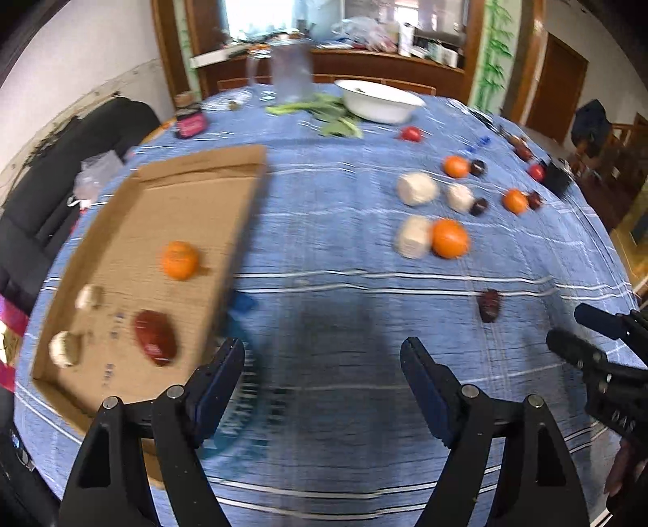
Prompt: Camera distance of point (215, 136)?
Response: It's about 35.1 cm away.

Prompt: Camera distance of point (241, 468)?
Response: It's about 11.1 cm away.

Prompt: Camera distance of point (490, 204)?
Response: It's about 24.5 cm away.

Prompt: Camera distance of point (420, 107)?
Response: It's about 42.0 cm away.

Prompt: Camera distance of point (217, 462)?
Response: It's about 11.2 cm away.

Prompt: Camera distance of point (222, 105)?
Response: It's about 44.8 cm away.

